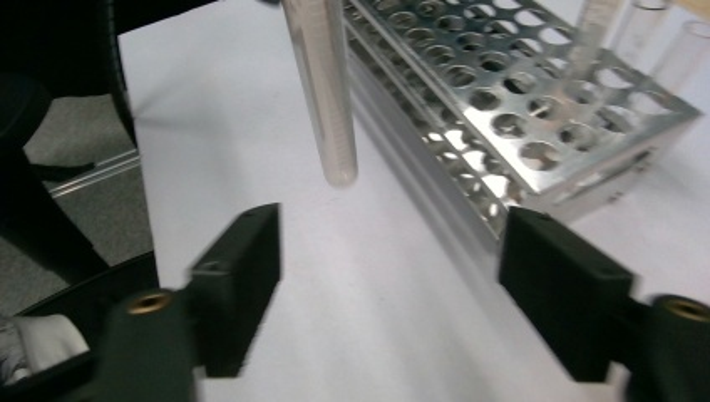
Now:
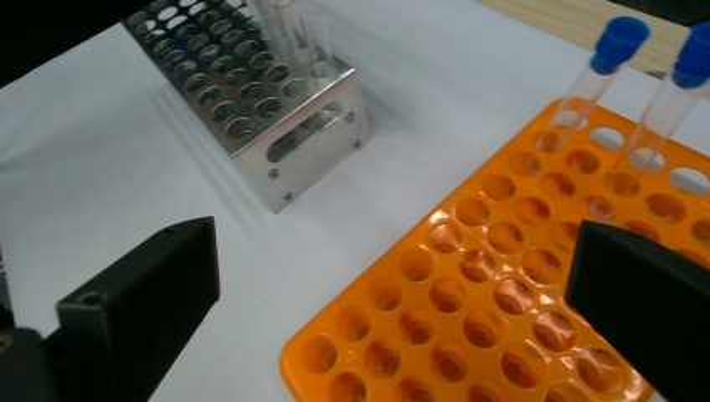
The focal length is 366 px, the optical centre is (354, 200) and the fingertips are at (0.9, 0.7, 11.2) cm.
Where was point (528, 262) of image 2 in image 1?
out of view
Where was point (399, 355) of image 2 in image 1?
out of view
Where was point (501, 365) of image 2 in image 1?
out of view
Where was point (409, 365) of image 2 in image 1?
out of view
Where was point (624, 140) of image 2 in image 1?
out of view
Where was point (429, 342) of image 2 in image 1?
out of view
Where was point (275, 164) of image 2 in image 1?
[554, 208]
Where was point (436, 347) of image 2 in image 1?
out of view
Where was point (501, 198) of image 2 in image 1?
out of view
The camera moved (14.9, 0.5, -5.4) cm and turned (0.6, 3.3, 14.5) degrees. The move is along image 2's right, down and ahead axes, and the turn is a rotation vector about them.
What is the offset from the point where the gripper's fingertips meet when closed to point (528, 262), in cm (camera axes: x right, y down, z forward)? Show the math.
Same point in image 1: out of view, so can't triangulate
Estimated depth ~ 18.6 cm
Right of the camera = (x - centre x) * depth / focal length = (528 - 354) * 18.6 / 366 = 8.8 cm
Down from the camera = (y - centre y) * depth / focal length = (262 - 200) * 18.6 / 366 = 3.2 cm
From the fingertips = (right, down, depth) - fingertips = (8.8, 3.2, 18.6) - (0.9, 0.7, 11.2) = (7.9, 2.5, 7.4) cm
Is that point where the fingertips would close? no
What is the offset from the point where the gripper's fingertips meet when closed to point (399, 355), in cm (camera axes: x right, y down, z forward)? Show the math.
Same point in image 1: out of view, so can't triangulate
Estimated depth ~ 17.7 cm
Right of the camera = (x - centre x) * depth / focal length = (399 - 354) * 17.7 / 366 = 2.2 cm
Down from the camera = (y - centre y) * depth / focal length = (355 - 200) * 17.7 / 366 = 7.5 cm
From the fingertips = (right, down, depth) - fingertips = (2.2, 7.5, 17.7) - (0.9, 0.7, 11.2) = (1.3, 6.8, 6.5) cm
Is that point where the fingertips would close? no
